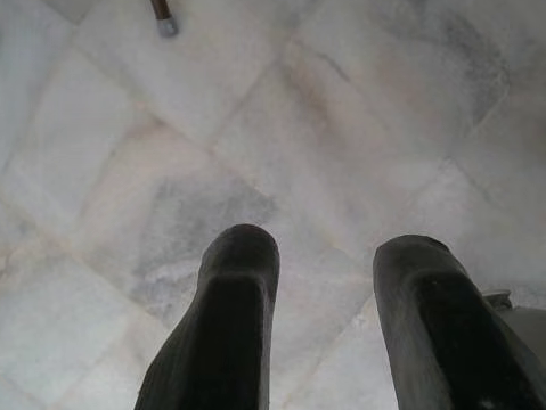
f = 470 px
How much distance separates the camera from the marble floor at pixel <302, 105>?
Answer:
Somewhere near 63.4 centimeters.
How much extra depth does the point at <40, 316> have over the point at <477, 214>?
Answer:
11.2 centimeters behind.
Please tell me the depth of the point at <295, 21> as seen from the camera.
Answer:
The point at <295, 21> sits about 63.8 centimeters away.
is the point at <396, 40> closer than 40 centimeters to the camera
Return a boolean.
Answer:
false
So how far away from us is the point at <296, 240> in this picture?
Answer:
Maybe 63.4 centimeters.
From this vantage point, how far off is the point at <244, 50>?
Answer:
Depth: 64.9 centimeters.
